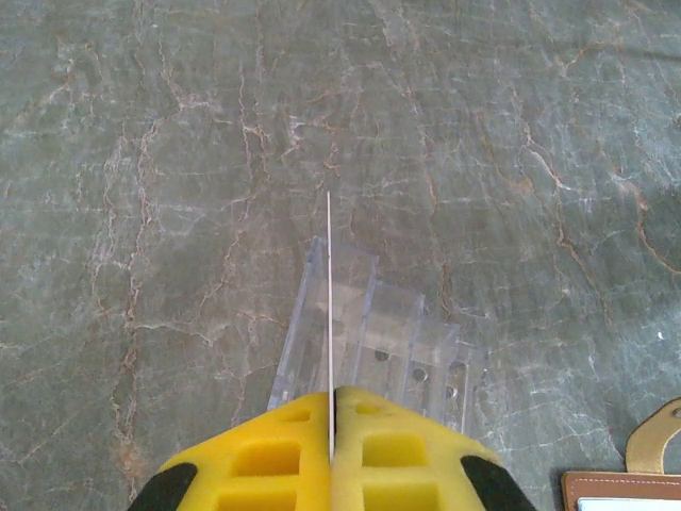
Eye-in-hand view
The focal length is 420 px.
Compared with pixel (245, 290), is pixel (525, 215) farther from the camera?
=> Yes
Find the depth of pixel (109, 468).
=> Approx. 18.5 centimetres
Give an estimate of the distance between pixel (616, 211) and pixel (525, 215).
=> Approx. 7.4 centimetres
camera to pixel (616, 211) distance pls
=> Approx. 29.5 centimetres
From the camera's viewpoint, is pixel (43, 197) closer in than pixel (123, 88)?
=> Yes
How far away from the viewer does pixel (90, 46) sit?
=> Approx. 27.7 centimetres
